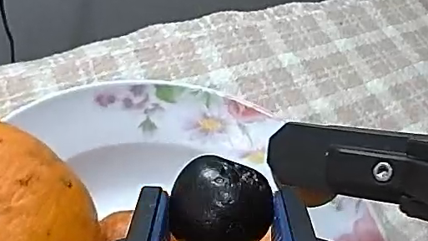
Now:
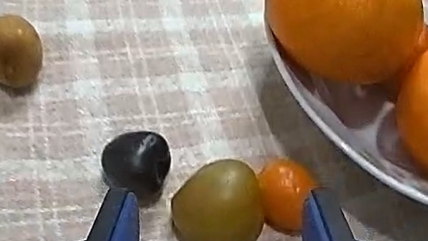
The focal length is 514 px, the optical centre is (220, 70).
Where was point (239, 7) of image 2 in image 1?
out of view
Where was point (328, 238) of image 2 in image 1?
on the gripper
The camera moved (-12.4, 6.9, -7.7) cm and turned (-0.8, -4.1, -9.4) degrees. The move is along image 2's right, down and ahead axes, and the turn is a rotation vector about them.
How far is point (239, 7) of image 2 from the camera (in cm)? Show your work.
Match in image 1: out of view, so can't triangulate
Depth ≈ 28.5 cm
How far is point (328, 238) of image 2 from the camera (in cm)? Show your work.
Match in image 1: it moves with the camera, so can't triangulate
Depth ≈ 10.1 cm
